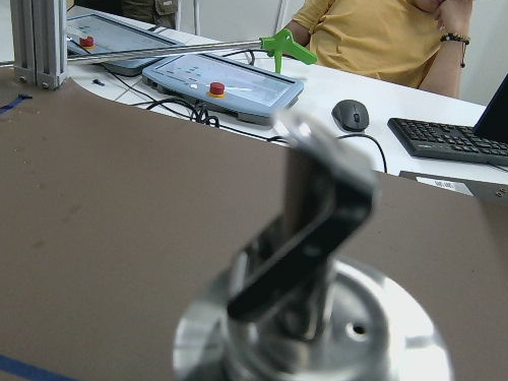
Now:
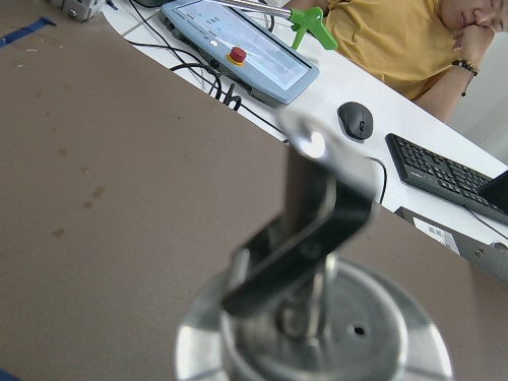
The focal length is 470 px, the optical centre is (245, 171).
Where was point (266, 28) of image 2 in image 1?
[247, 63]
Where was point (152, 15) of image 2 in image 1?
[137, 82]
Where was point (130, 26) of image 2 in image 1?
[117, 95]
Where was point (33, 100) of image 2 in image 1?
[14, 154]
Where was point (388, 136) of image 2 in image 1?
[390, 121]
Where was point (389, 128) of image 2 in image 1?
[390, 115]
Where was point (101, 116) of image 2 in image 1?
[76, 153]
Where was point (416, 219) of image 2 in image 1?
[420, 178]
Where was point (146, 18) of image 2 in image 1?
[132, 85]
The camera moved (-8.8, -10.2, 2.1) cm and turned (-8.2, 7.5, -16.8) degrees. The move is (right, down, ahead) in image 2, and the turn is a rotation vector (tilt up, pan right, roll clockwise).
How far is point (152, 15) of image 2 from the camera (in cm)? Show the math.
Match in image 1: (137, 82)
Lens distortion: small
Corrected for the turn = (137, 82) rotated by (8.2, -7.5, 16.8) degrees = (108, -34)
Disparity in y = -34 - 15 = -49 px
Pixels from centre = -34 - 171 = -205 px
Depth = (focal length * move down - pixels from centre * move ahead) / disparity = (470 * (-10.2) - (-205) * 2.1) / (-49) = (-4794 - (-430.5)) / (-49) = -4363.5 / (-49) = 89.1 cm
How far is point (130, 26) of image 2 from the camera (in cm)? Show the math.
Match in image 1: (117, 95)
Lens distortion: small
Corrected for the turn = (117, 95) rotated by (8.2, -7.5, 16.8) degrees = (83, -27)
Disparity in y = -27 - 26 = -53 px
Pixels from centre = -27 - 171 = -198 px
Depth = (focal length * move down - pixels from centre * move ahead) / disparity = (470 * (-10.2) - (-198) * 2.1) / (-53) = (-4794 - (-415.8)) / (-53) = -4378.2 / (-53) = 82.6 cm
